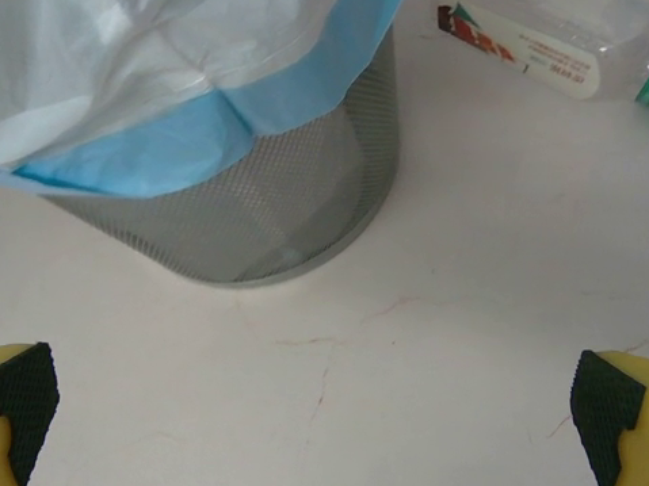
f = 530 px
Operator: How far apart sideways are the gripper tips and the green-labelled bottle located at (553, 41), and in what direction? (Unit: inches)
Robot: Right by 5.8 in.
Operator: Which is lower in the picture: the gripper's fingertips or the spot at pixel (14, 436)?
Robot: The spot at pixel (14, 436).
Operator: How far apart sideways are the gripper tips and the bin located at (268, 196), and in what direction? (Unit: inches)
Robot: Left by 0.8 in.
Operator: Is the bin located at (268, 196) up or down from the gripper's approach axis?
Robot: Down.
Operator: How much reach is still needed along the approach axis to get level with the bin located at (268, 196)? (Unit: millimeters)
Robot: 149 mm.
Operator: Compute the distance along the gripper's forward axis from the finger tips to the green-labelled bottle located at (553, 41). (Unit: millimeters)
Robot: 260 mm.
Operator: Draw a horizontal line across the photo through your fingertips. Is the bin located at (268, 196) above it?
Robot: Yes.
